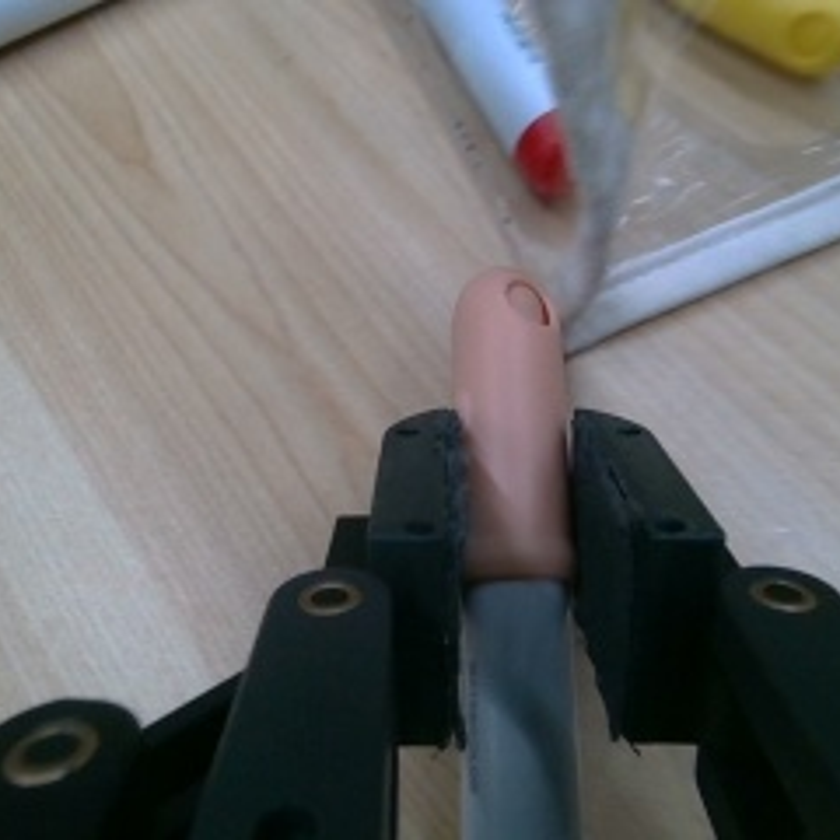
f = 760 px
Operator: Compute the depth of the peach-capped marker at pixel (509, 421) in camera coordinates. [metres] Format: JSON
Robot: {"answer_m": 0.096}
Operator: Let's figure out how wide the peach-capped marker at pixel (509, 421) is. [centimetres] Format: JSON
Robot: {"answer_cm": 1.3}
